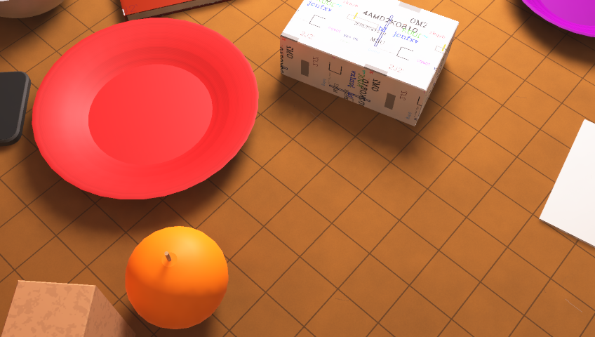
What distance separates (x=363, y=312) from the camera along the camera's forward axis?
0.418 meters

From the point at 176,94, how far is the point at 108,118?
0.192ft

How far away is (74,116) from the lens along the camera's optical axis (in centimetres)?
48.8

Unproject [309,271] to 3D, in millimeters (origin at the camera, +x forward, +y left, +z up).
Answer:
(433, -9, -74)

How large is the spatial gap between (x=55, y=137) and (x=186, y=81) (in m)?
0.115

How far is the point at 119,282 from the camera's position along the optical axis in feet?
1.401

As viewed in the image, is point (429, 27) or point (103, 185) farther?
point (429, 27)

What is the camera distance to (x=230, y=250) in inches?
17.32

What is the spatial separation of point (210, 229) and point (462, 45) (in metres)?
0.280

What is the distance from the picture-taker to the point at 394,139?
491 millimetres

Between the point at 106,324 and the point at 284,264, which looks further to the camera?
the point at 284,264

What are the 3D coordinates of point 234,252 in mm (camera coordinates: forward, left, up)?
(439, 46, -61)

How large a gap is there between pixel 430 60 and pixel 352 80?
0.206ft

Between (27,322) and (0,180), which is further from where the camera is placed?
(0,180)

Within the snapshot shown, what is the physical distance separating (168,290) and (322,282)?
115 mm

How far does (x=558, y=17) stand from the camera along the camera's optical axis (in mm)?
552

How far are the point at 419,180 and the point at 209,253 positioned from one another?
0.181m

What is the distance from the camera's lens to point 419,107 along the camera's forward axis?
474 mm

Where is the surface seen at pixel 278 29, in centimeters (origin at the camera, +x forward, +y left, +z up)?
(55.0, 1.7, 12.7)

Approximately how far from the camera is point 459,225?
0.452m

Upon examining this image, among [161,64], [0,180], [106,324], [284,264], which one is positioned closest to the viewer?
[106,324]

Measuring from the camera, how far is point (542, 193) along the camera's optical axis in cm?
46.7

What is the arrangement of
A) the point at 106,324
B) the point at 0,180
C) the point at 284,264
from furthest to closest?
the point at 0,180, the point at 284,264, the point at 106,324
